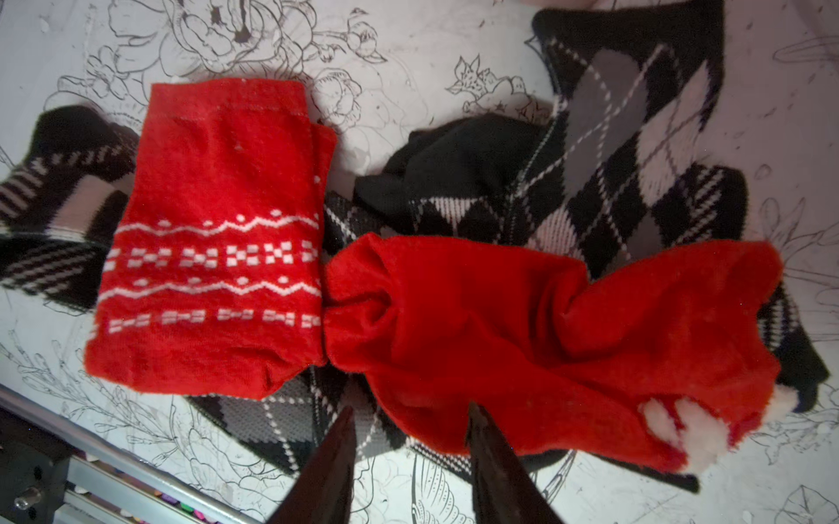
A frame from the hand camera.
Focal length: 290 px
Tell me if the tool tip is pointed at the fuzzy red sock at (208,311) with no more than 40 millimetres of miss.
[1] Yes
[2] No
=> [2] No
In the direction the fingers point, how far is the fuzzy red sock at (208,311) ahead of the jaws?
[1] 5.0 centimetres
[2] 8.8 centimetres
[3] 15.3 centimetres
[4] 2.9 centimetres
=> [4] 2.9 centimetres
